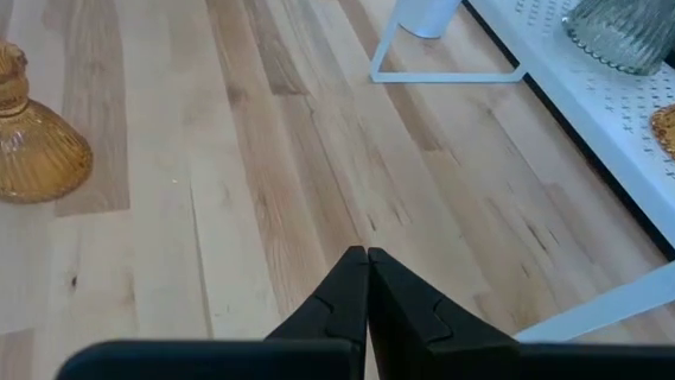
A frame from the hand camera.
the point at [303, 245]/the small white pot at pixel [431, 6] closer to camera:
the point at [303, 245]
